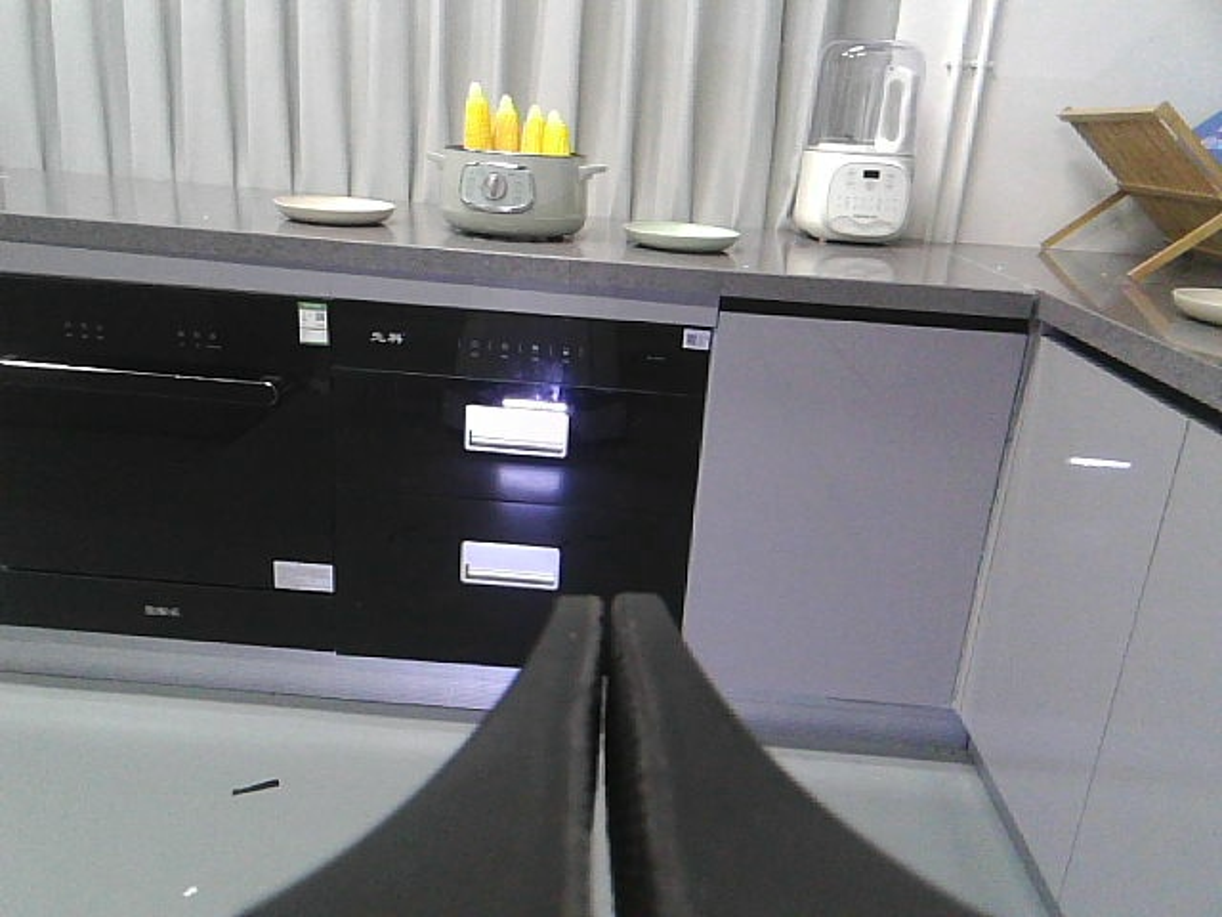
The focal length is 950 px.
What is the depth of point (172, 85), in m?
2.021
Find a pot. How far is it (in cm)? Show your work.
Position in the image: (520, 195)
Edge pixels: (441, 188), (585, 199)
Span in the image = √((585 - 441)² + (199 - 188)²) = 144 px
Real span ≈ 24.5 cm
Distance from the camera = focal length · real span / span in the image = 950 · 24.5 / 144 = 161.6 cm
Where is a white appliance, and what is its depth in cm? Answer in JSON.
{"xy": [854, 180], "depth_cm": 174.9}
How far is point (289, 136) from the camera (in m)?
1.985
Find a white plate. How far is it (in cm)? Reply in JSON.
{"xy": [308, 209], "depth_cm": 162.2}
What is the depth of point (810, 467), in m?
1.491
